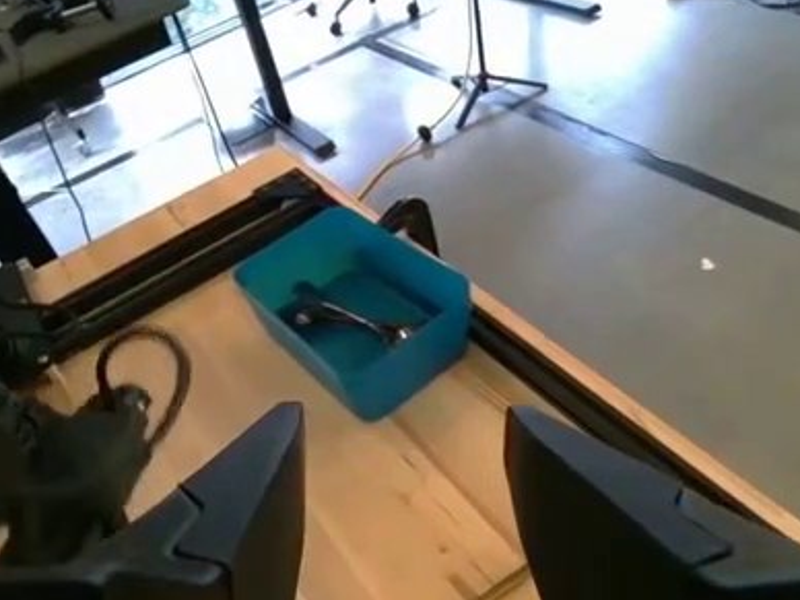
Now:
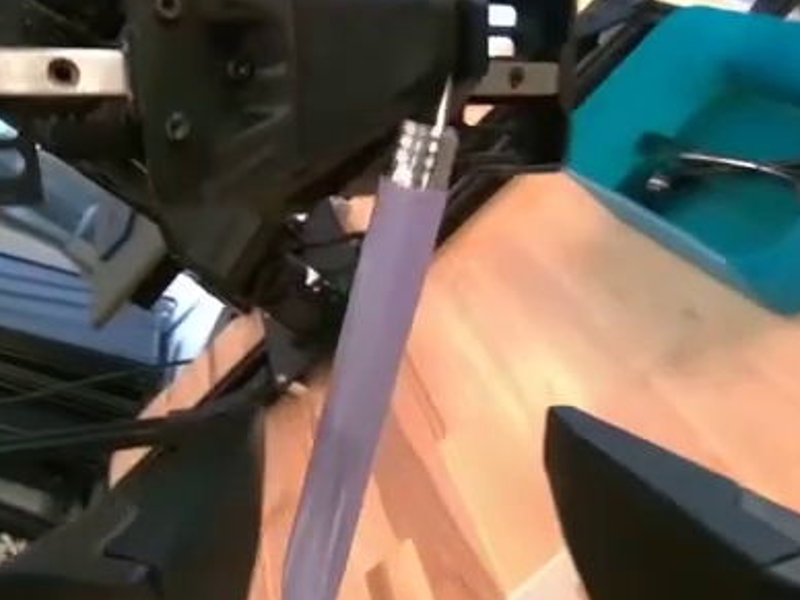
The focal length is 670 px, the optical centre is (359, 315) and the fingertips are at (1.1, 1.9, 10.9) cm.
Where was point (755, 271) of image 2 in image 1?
[352, 386]
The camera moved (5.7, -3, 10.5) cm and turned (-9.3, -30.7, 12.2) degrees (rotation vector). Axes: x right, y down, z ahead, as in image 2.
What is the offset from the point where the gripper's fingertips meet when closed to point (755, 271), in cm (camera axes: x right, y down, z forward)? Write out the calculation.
Match in image 1: (352, 386)
Lens distortion: small
Without the rotation = (352, 386) rotated by (9.3, 30.7, -12.2) degrees = (750, 234)
Shift in y = 234 - 271 = -37 px
Pixels from centre = 234 - 315 = -81 px
Depth = (focal length · move down - pixels from centre · move ahead) / shift = (670 · (-3) - (-81) · 10.5) / (-37) = (-2010 - (-850.5)) / (-37) = -1159.5 / (-37) = 31.3 cm
Right of the camera = (x - centre x) · depth / focal length = (755 - 359) · 31.3 / 670 = 18.5 cm
Down from the camera = (y - centre y) · depth / focal length = (271 - 315) · 31.3 / 670 = -2.1 cm
Offset = (right, down, depth) - fingertips = (18.5, -2.1, 31.3) - (1.1, 1.9, 10.9) = (17.4, -4.0, 20.4) cm
Would closing now pinch that exact spot? no
